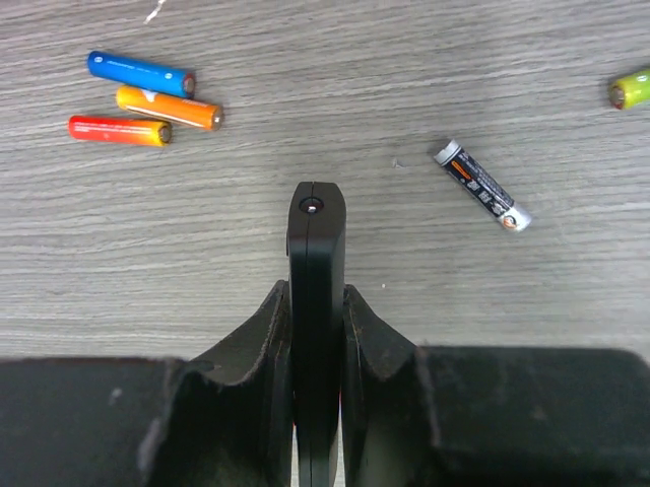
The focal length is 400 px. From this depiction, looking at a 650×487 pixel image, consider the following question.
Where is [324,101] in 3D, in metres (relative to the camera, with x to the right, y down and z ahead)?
(-0.001, -0.056, 0.155)

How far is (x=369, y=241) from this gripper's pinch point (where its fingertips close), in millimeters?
34

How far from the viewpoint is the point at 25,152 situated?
0.609ft

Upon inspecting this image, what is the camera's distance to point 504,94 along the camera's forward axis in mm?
143

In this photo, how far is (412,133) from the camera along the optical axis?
15.2 cm

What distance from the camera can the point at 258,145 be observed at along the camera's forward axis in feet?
0.540

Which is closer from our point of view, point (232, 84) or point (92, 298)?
point (232, 84)

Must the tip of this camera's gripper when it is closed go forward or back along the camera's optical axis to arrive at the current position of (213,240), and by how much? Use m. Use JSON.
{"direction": "forward", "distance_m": 0.030}

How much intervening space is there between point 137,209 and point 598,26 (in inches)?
7.64

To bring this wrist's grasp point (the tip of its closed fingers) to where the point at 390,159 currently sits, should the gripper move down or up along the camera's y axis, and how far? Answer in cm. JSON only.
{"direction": "up", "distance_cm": 5.2}

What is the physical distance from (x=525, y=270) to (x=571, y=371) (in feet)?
0.451

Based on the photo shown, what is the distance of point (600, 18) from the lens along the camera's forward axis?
0.433 feet

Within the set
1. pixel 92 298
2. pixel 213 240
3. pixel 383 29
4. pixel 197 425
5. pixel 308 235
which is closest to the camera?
pixel 197 425

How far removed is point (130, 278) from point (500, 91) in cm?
18.1

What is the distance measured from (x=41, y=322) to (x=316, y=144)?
17.7 cm

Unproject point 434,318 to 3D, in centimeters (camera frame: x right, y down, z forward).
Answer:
(4.6, 3.1, 17.0)

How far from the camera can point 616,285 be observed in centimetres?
15.3

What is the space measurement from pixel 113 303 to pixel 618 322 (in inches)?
8.94

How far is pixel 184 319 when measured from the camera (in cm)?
19.3

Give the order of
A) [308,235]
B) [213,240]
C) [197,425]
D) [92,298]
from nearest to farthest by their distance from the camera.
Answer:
1. [197,425]
2. [308,235]
3. [213,240]
4. [92,298]

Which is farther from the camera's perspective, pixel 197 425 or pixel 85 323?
pixel 85 323

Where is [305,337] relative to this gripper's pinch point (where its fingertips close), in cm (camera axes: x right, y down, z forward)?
(-0.2, 0.5, -4.9)

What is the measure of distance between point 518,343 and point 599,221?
0.189 ft

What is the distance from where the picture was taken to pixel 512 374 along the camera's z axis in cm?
3.3

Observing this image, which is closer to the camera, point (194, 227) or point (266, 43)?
point (266, 43)

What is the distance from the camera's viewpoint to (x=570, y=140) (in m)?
0.143

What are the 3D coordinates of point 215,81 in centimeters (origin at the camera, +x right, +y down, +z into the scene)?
(-4.5, -6.7, 16.1)
